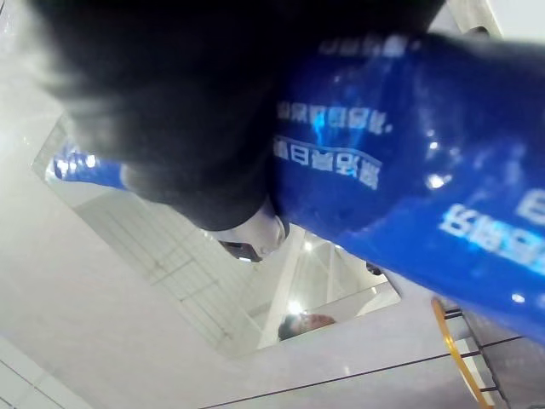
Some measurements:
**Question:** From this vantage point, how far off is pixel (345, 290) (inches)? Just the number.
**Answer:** 22.9

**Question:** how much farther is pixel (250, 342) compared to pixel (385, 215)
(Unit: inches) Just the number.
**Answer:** 26.3

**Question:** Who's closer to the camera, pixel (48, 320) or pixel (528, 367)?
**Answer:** pixel (528, 367)

